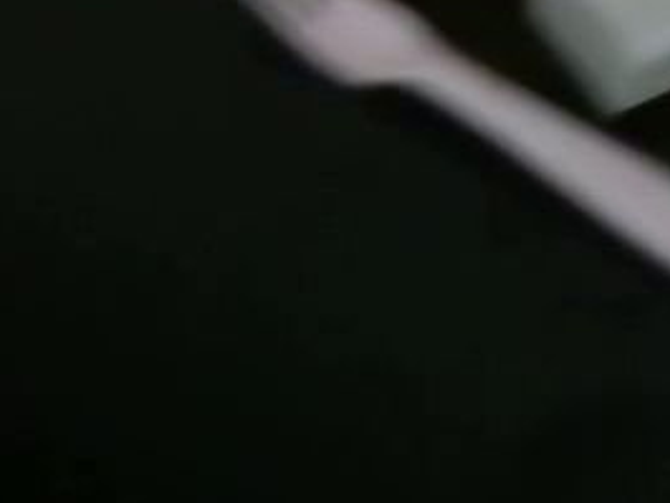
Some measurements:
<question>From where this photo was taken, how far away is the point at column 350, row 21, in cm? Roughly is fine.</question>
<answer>About 42 centimetres</answer>
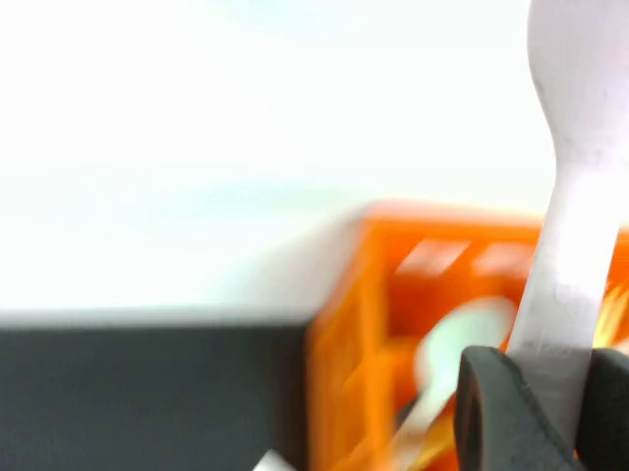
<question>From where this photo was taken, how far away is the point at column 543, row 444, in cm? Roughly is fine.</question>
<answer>About 8 centimetres</answer>
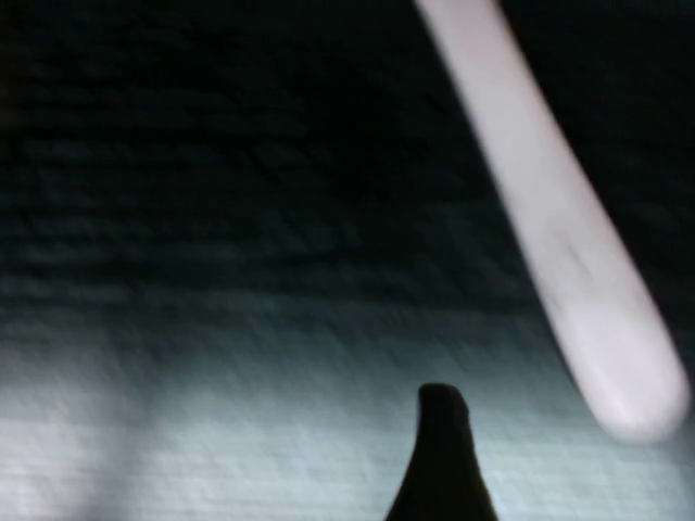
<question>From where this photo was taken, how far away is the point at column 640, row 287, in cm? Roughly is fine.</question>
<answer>About 16 centimetres</answer>
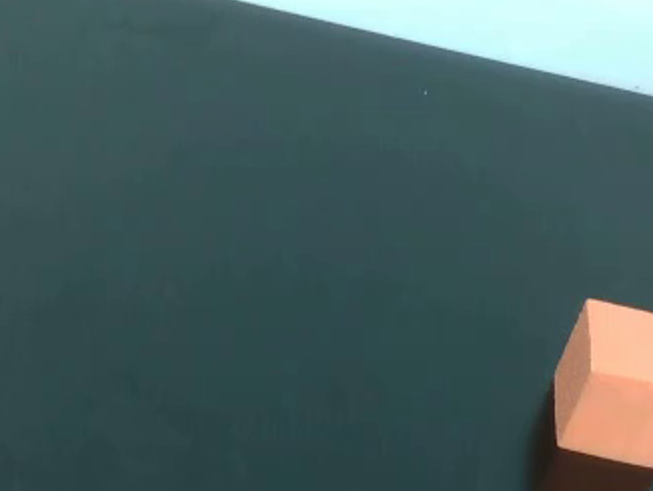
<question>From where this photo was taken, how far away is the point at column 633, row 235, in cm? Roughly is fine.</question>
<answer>About 51 centimetres</answer>
